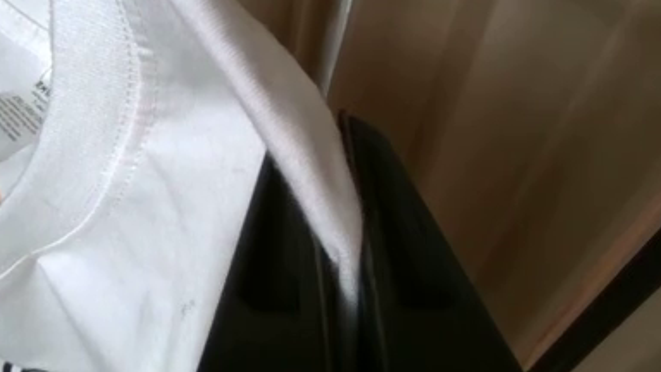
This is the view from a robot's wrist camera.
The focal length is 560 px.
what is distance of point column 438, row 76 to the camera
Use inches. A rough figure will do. 24 in.
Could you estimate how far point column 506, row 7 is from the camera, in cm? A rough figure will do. 52 cm.
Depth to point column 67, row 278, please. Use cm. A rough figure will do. 18 cm.
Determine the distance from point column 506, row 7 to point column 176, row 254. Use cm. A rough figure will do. 46 cm.
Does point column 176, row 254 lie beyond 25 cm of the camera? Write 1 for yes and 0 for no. 0
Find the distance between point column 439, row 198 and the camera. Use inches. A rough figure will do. 29 in.
